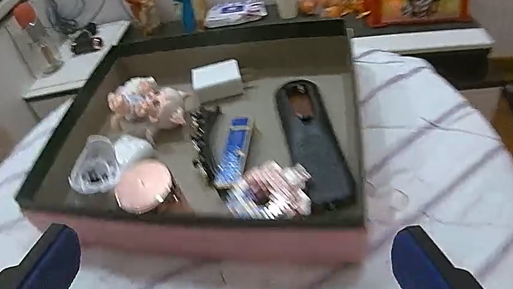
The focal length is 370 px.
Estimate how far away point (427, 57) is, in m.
0.921
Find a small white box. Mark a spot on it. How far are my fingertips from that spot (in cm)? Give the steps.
Where the fingertips would meet: pixel (236, 226), depth ≈ 12.9 cm
Small white box: pixel (218, 81), depth ≈ 38.6 cm
Forward = object depth - fingertip depth = 38.6 - 12.9 = 25.7 cm
Right of the fingertips ≈ -1.7 cm
Down from the fingertips ≈ -8.0 cm
Distance = √(forward² + right² + down²) = √(25.7² + (-1.7)² + (-8.0)²) = 27.0 cm
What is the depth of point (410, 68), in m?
0.369
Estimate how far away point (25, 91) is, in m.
1.140
